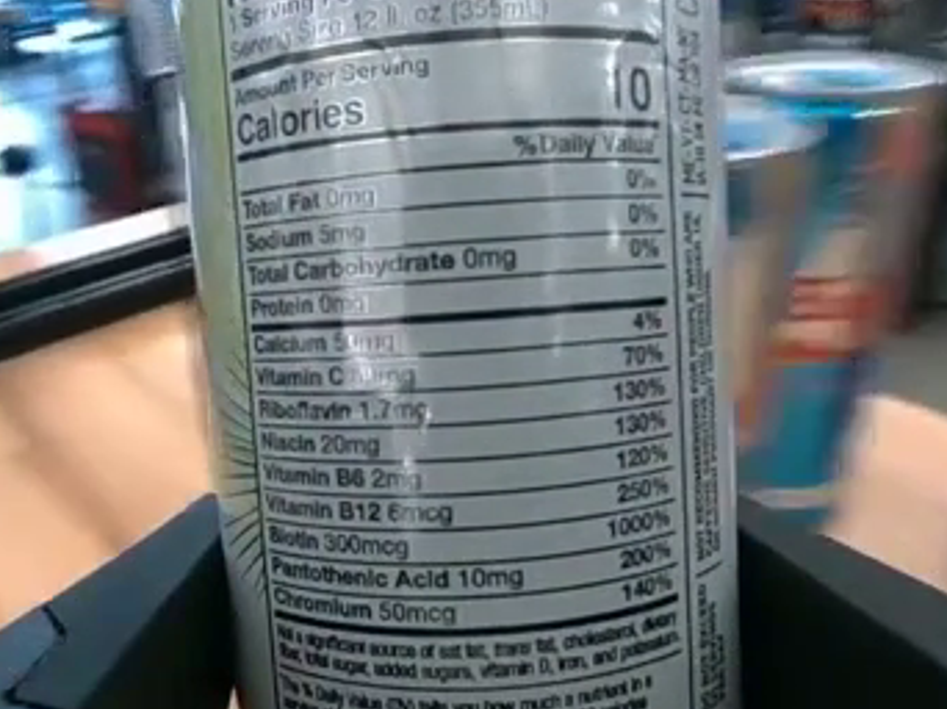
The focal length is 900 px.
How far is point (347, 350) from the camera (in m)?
0.076
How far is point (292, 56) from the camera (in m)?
0.076
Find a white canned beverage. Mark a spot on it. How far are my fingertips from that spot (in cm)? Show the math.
Where the fingertips would meet: at (484, 526), depth ~ 10.9 cm
White canned beverage: at (447, 20), depth ~ 7.2 cm
Forward = object depth - fingertip depth = 7.2 - 10.9 = -3.7 cm
Right of the fingertips ~ -0.7 cm
Down from the fingertips ~ -4.7 cm
Straight-line distance = sqrt(forward**2 + right**2 + down**2) = sqrt((-3.7)**2 + (-0.7)**2 + (-4.7)**2) = 6.0 cm
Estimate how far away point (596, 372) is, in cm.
7.6
